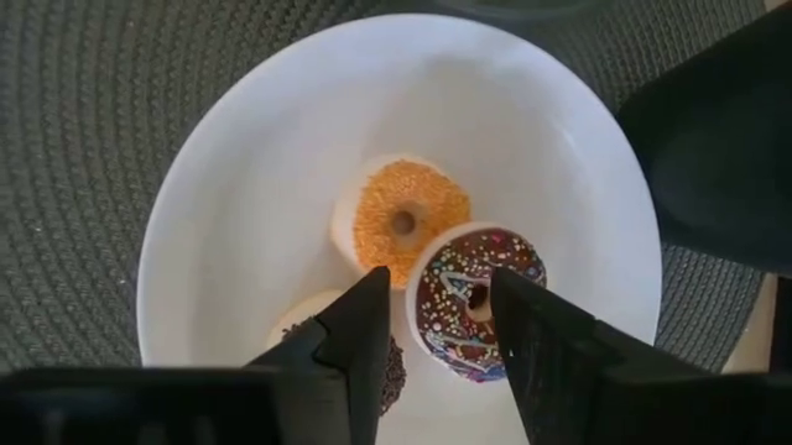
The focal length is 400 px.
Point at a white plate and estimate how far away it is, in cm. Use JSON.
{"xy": [427, 85], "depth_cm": 15.8}
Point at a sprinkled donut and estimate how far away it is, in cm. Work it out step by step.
Pixel: (449, 310)
Opposite edges: (442, 362), (500, 228)
Span in the image = sqrt((500 - 442)^2 + (362 - 228)^2) = 146 px
Real span ≈ 4.6 cm
Distance from the camera = focal length * real span / span in the image = 400 * 4.6 / 146 = 12.6 cm
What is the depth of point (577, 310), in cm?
7.8
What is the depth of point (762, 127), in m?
0.122
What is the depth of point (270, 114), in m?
0.135
